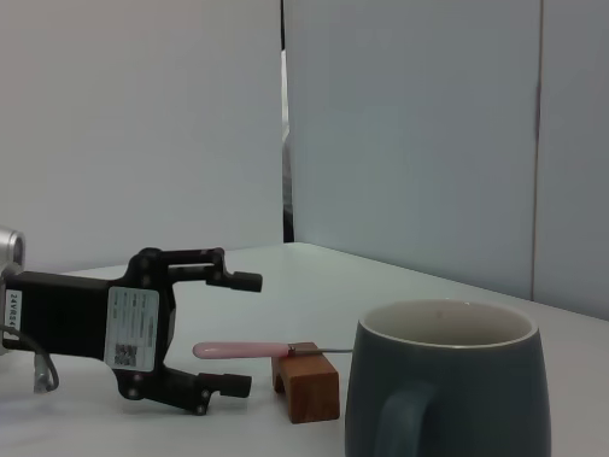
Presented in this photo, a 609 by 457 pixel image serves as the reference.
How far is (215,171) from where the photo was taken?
0.975 metres

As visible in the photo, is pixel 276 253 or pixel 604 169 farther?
pixel 276 253

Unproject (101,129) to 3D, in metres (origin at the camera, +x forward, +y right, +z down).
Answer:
(0.885, -0.246, -0.120)

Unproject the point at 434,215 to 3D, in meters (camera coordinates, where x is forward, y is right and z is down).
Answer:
(0.808, 0.143, -0.015)

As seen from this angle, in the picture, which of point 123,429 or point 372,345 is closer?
point 372,345

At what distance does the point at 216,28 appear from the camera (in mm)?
943

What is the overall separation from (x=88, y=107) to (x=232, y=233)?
0.836ft

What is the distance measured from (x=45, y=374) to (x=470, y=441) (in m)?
0.266

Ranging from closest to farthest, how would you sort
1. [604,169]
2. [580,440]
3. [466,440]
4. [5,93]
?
[466,440], [580,440], [604,169], [5,93]

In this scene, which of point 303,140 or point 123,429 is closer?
point 123,429

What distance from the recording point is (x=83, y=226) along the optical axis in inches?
35.13

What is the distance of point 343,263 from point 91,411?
493mm

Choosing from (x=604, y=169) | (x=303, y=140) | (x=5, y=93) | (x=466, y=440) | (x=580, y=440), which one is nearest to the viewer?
(x=466, y=440)

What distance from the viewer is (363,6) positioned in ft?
2.821

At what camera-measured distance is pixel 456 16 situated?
0.735 meters

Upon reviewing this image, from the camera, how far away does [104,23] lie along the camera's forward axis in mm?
866

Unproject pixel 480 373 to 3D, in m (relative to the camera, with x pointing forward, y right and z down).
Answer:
(0.285, 0.068, 0.056)

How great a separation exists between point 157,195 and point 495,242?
1.420ft

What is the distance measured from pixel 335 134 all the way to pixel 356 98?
0.217ft

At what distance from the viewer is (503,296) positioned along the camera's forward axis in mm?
727

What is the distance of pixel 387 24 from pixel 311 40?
160 millimetres

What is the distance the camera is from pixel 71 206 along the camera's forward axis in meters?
0.882

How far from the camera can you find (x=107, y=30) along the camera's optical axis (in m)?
0.870
